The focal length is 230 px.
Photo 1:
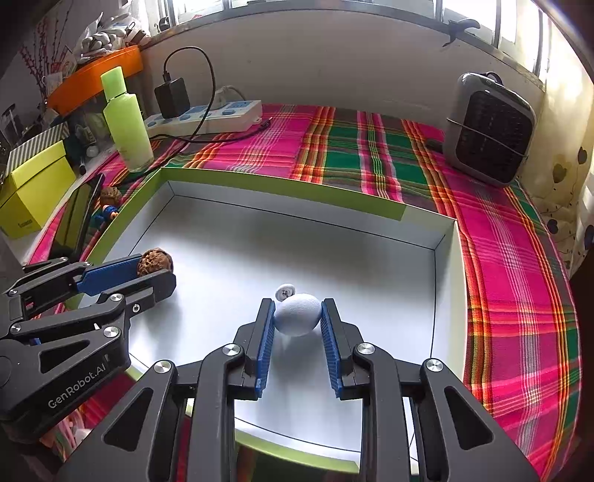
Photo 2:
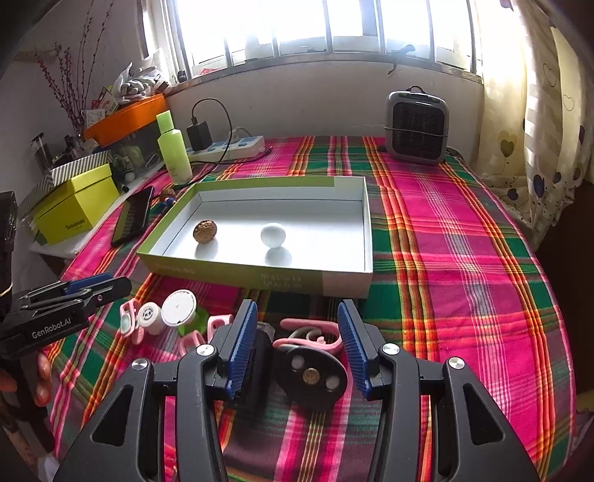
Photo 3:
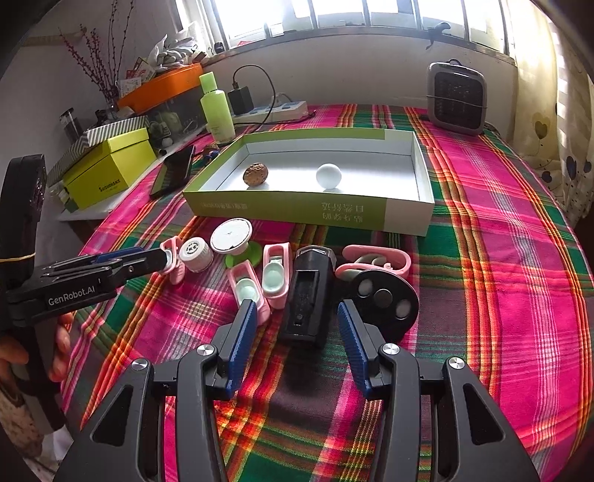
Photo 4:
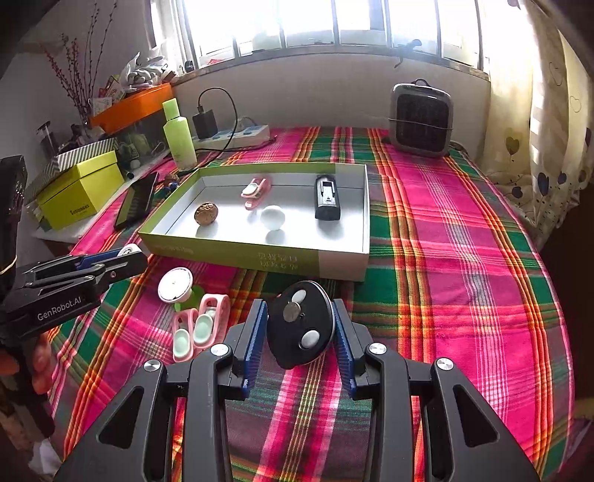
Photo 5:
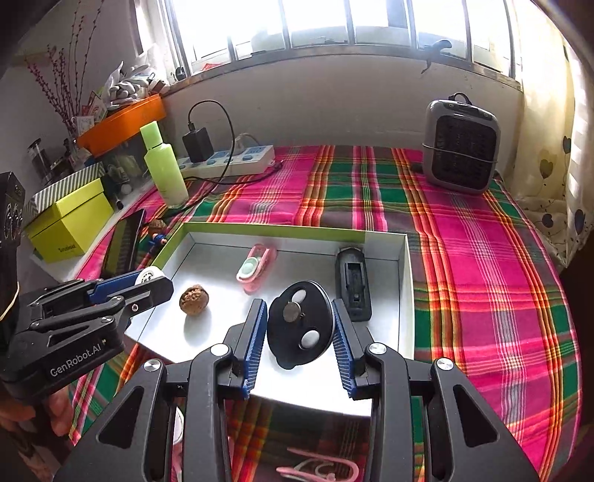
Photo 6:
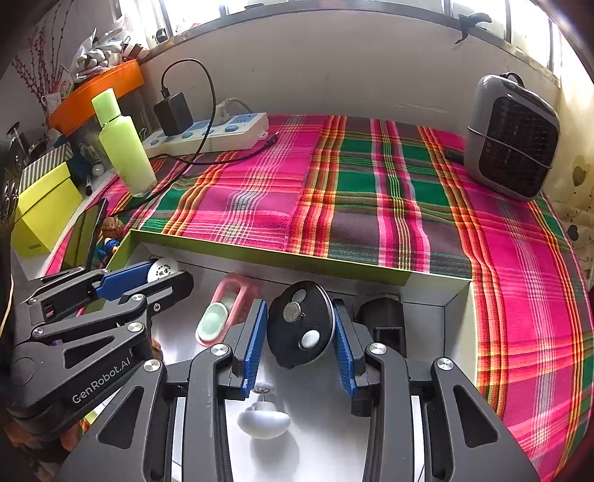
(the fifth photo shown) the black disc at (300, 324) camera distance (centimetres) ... 10.5
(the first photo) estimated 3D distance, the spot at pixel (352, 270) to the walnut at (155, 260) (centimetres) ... 12.7
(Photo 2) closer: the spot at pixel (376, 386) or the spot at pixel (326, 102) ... spot at pixel (376, 386)
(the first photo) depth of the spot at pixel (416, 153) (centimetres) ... 24.4
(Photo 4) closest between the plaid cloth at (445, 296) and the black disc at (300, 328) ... black disc
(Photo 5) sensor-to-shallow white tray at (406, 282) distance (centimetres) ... 16.1
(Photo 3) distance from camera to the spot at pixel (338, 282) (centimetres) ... 15.4
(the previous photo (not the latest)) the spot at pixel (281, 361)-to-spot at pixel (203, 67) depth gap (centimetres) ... 36.5
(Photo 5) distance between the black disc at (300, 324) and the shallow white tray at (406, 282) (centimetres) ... 10.1
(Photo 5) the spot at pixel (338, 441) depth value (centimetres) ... 11.0
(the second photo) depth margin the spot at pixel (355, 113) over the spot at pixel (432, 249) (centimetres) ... 30.4
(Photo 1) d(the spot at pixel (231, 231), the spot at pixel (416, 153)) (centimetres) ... 24.2
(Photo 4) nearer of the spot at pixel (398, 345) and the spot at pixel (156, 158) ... spot at pixel (398, 345)
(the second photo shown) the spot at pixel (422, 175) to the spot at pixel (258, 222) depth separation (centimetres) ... 5.4
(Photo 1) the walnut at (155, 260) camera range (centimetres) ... 12.6
